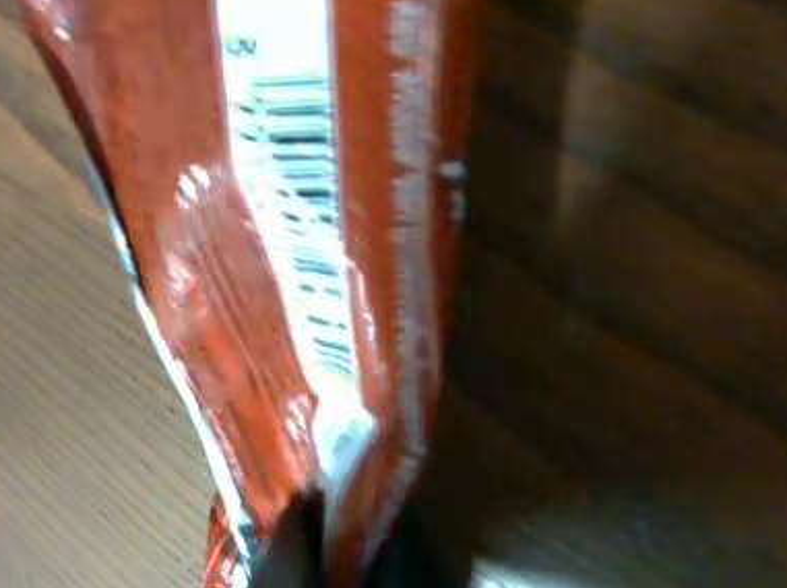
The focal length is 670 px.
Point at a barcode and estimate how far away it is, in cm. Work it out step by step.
Position in the image: (281, 120)
Endpoints: (278, 77), (302, 358)
Span in the image = sqrt((302 - 278)^2 + (358 - 77)^2) = 282 px
True span: about 3.1 cm
Depth = focal length * true span / span in the image = 670 * 3.1 / 282 = 7.4 cm
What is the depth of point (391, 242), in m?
0.07
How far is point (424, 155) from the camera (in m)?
0.07
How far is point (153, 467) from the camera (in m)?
0.13
